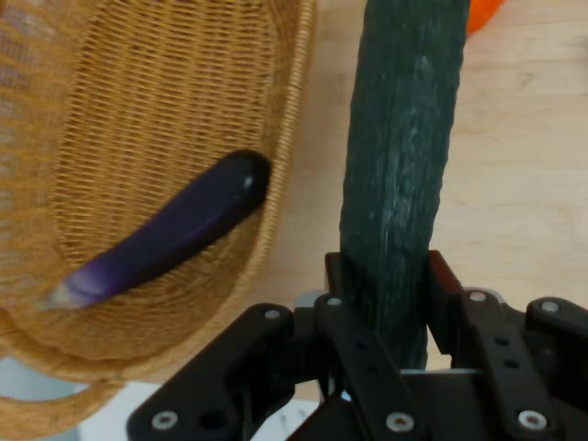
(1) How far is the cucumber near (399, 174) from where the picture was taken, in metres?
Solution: 0.175
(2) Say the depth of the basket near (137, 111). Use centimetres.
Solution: 44.3
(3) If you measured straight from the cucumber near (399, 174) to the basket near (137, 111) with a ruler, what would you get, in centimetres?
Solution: 31.9
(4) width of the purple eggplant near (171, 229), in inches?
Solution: 1.5
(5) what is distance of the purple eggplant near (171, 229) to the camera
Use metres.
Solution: 0.384
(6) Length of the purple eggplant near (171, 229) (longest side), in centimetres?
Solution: 18.2
